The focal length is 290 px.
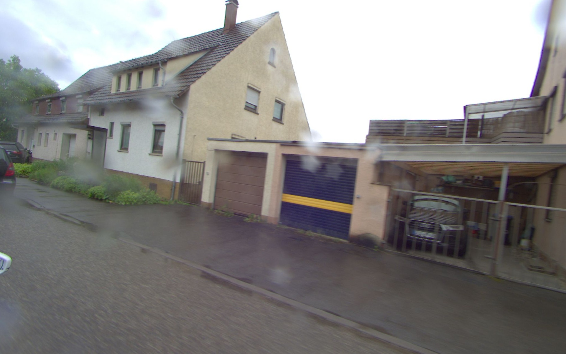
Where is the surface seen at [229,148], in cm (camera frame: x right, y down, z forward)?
(-192, -125, 1027)

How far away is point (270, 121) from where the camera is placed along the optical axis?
1591cm

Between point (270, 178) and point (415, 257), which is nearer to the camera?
point (415, 257)

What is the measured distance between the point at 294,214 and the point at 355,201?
2083 mm

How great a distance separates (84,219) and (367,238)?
7.18 meters

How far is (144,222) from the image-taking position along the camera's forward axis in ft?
25.0

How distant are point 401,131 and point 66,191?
48.0 ft

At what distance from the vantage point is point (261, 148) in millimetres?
9506

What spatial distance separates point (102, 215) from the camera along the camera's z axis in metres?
7.93

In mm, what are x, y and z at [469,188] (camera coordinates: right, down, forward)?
(7962, 168, 12509)

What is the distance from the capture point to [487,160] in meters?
6.29

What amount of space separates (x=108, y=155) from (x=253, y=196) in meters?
10.1

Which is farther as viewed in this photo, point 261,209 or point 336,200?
point 261,209

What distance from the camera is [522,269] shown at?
22.8 ft

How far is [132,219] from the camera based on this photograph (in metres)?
7.83

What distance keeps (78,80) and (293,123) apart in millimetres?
24142

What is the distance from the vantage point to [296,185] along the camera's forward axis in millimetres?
9027

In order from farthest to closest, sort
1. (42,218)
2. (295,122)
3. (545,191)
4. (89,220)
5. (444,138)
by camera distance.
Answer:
(295,122)
(444,138)
(545,191)
(89,220)
(42,218)

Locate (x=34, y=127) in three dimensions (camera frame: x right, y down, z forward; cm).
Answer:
(-1947, -432, 2266)

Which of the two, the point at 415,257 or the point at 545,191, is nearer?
the point at 415,257

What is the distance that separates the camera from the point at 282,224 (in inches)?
361

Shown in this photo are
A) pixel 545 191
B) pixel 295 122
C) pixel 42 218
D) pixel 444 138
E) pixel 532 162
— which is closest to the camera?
pixel 532 162

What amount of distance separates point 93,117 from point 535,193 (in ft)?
69.6
